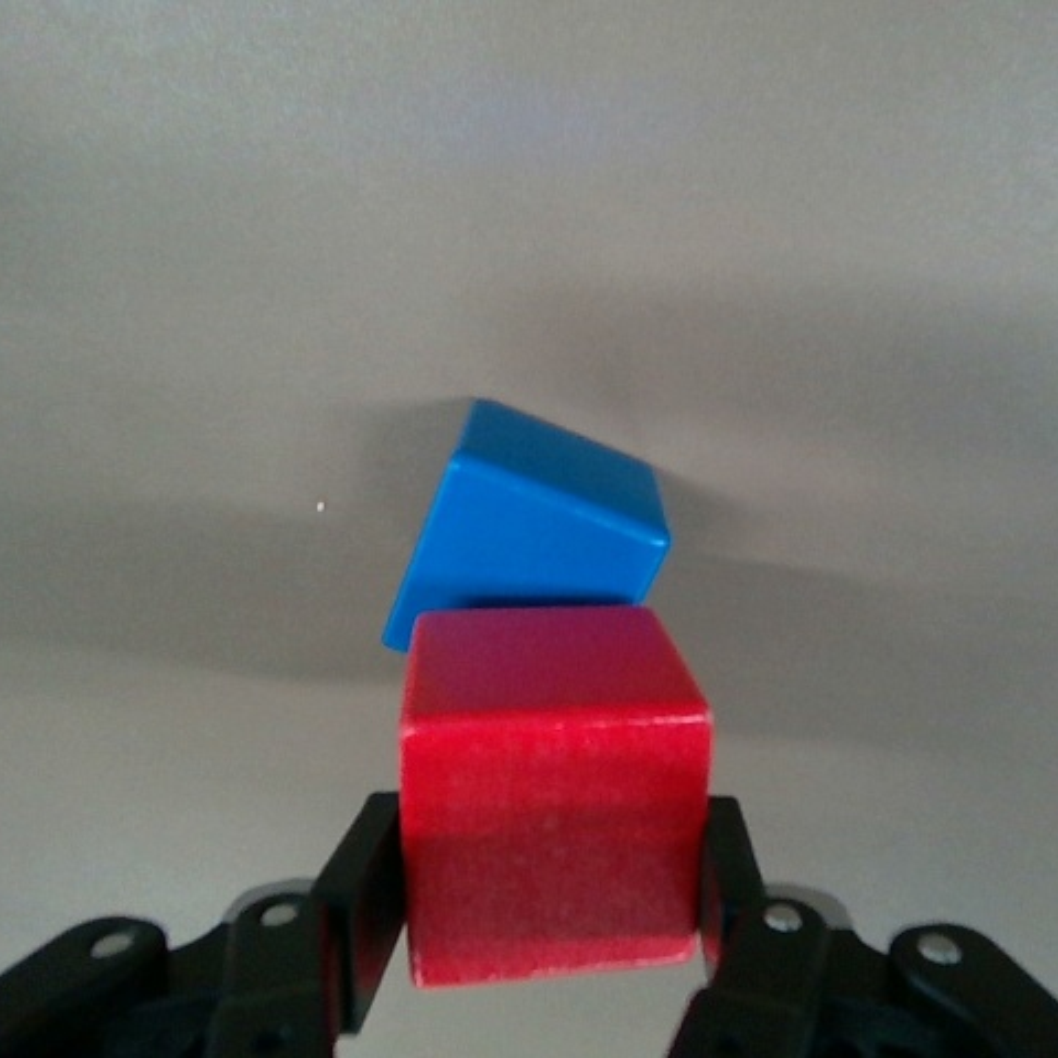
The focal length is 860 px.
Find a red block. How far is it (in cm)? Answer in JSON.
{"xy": [554, 721], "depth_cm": 13.5}
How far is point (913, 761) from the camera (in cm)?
25.5
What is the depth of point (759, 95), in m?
0.188
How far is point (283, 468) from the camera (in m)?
0.213
